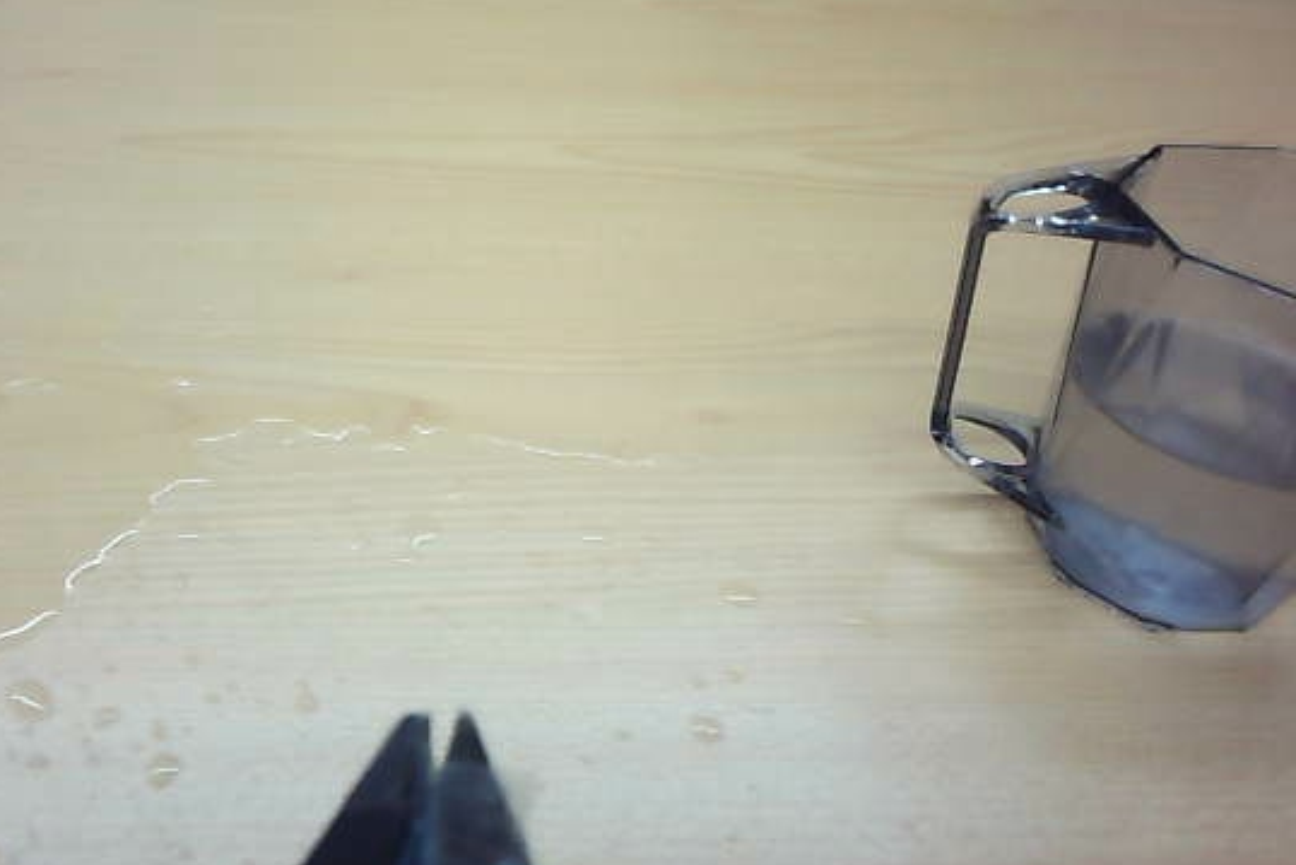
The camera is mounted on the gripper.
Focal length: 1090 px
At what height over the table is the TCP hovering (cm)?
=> The drop is 13.2 centimeters.
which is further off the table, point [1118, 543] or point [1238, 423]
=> It's point [1238, 423].
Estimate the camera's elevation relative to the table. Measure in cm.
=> It's 21.8 centimeters up.
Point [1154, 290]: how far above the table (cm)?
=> It's 9.2 centimeters up.
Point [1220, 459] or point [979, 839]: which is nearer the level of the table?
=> It's point [979, 839].
